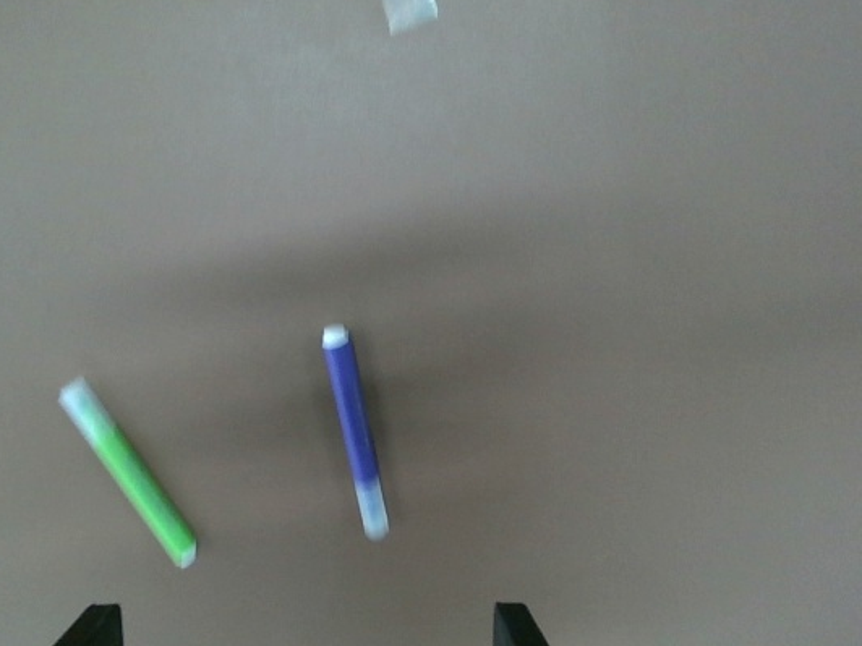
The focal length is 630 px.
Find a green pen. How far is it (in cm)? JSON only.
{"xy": [78, 399], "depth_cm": 37.1}
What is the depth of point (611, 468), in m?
0.381
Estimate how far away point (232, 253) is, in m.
0.342
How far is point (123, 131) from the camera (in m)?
0.321
